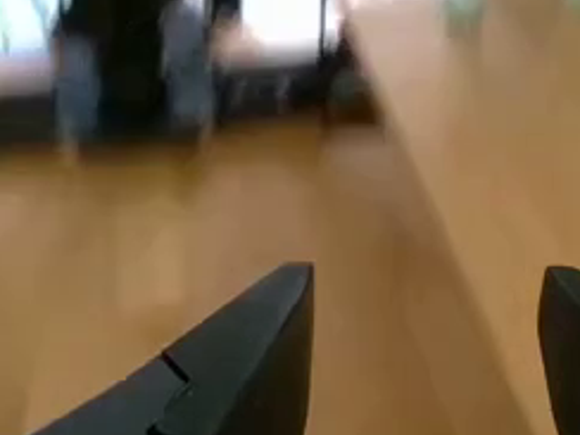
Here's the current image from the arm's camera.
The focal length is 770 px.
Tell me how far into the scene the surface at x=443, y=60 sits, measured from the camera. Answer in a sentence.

It's 448 mm away.

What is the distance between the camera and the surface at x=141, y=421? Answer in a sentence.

I'd say 65 mm.

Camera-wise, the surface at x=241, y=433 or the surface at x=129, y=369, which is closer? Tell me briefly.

The surface at x=241, y=433, by the look of it.

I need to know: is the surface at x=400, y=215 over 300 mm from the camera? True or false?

true

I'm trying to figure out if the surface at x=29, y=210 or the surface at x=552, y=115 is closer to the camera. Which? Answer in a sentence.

The surface at x=552, y=115 is nearer.

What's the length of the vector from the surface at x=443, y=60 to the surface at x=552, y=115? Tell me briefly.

Best guess: 78 mm.

